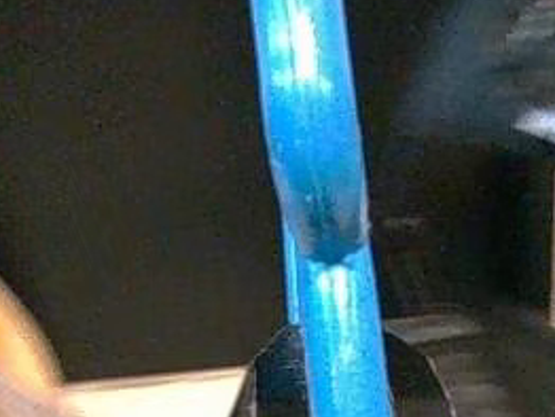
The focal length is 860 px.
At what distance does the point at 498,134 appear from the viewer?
636mm

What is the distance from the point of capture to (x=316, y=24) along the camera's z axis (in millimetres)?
65

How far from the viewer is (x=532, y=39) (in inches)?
23.47

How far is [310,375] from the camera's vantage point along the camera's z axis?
67mm

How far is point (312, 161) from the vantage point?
6.4 cm

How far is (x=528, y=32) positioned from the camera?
0.599 m

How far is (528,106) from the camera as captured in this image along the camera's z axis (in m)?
0.602
